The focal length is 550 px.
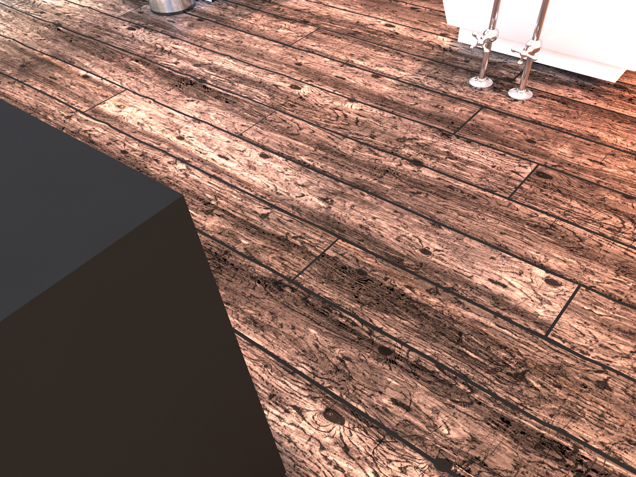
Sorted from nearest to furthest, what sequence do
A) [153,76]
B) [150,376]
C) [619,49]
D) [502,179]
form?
[150,376] → [502,179] → [619,49] → [153,76]

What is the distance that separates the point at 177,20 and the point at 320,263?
1.75 m

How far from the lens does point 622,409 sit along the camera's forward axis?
117 centimetres

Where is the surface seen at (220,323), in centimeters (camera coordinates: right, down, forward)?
(-11, 7, 62)

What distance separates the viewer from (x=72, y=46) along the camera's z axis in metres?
2.49

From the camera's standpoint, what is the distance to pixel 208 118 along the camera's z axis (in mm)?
2015

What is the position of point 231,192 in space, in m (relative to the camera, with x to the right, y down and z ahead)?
(-0.27, -0.21, 1.72)

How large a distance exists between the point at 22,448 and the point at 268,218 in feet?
3.92

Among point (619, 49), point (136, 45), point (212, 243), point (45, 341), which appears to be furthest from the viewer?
point (136, 45)

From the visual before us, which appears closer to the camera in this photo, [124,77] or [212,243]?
[212,243]

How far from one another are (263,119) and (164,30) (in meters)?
0.95

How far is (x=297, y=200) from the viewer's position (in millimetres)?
1676

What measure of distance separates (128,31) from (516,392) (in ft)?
7.63

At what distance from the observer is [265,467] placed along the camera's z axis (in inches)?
39.8

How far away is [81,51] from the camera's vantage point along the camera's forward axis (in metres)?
2.45

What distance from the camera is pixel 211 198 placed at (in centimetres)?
170

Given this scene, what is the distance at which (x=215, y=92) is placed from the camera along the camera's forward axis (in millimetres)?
2144

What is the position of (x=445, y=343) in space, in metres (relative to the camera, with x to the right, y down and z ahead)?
(0.30, 0.20, 1.30)

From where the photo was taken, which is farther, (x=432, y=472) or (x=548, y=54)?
(x=548, y=54)

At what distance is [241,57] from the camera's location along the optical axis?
2333 mm

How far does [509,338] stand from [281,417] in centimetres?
57

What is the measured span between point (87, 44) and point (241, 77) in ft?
2.72

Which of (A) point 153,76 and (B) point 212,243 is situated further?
(A) point 153,76
